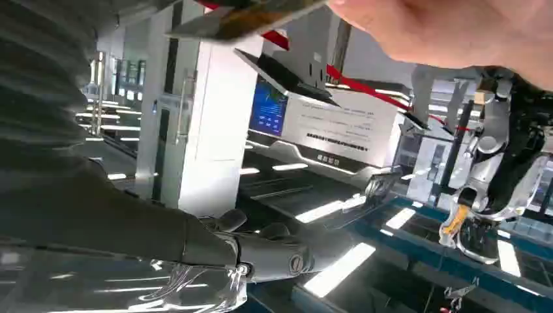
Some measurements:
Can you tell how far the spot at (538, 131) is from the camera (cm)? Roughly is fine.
Around 135 cm.

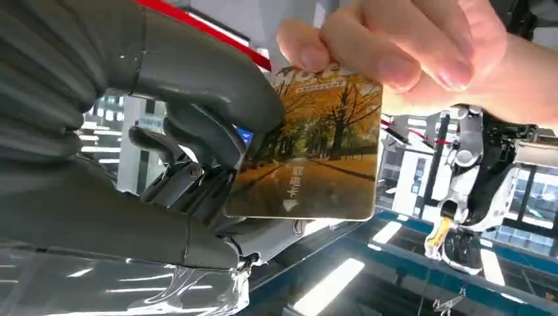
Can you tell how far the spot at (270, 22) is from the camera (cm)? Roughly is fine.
Around 119 cm.

